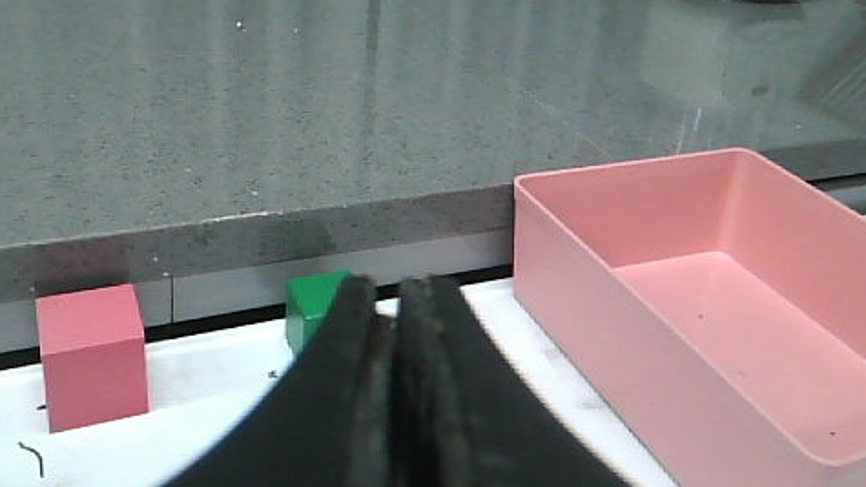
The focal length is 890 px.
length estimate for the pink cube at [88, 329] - 3.2 inches
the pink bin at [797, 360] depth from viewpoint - 26.5 inches
